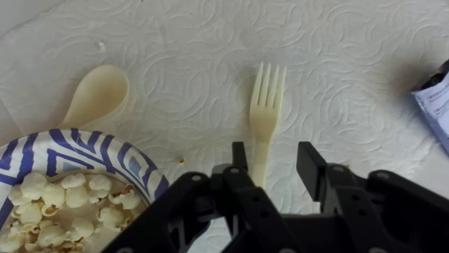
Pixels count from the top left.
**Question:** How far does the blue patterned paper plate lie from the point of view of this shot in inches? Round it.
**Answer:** 7

